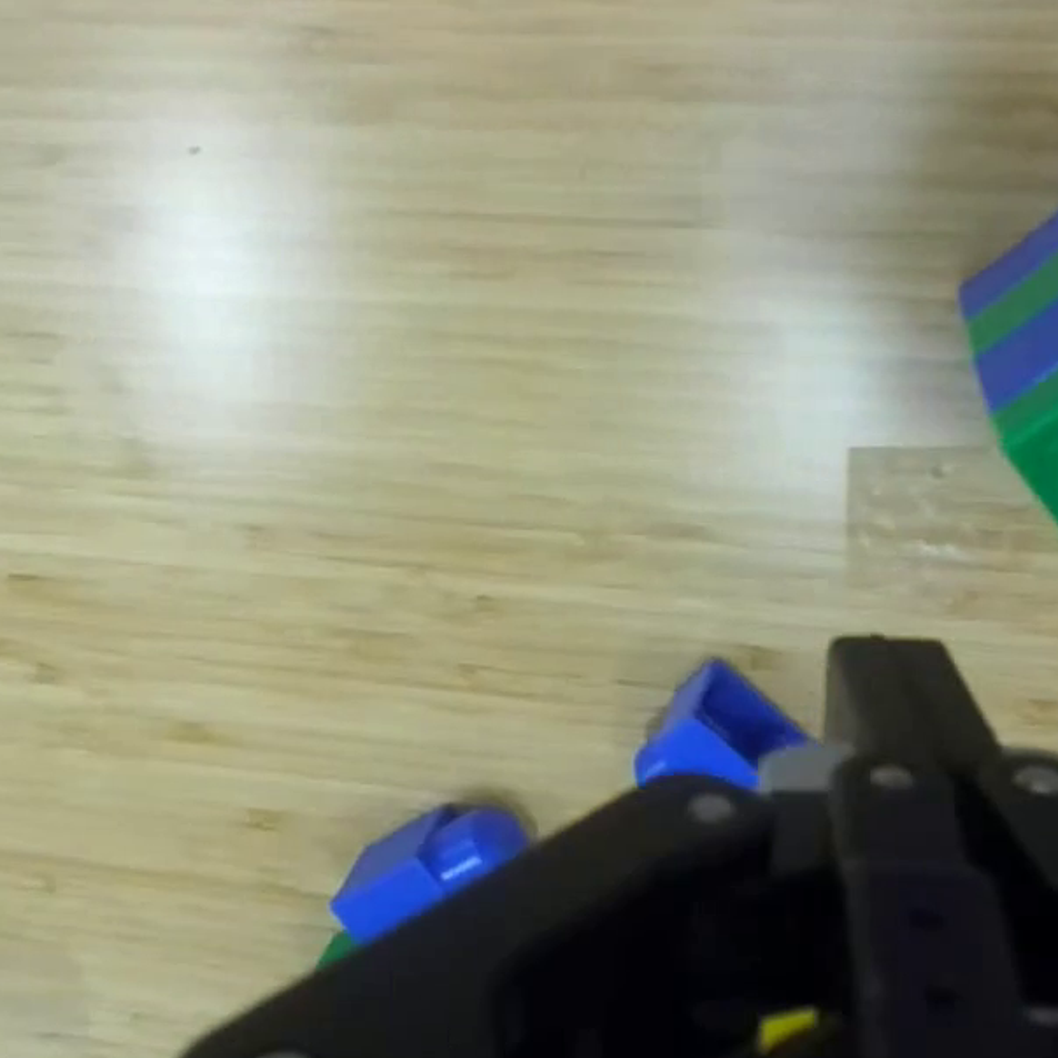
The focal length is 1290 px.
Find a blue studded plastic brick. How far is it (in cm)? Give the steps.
Location: (451, 843)
Edge pixels: (334, 914), (508, 812)
Span in pixels = √((508 - 334)² + (914 - 812)²) = 202 px
True span ≈ 6.3 cm
Distance from the camera = focal length × true span / span in pixels = 1290 × 6.3 / 202 = 40.2 cm
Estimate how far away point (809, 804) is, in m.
0.132
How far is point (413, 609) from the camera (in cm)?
39.4
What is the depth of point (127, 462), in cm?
38.9
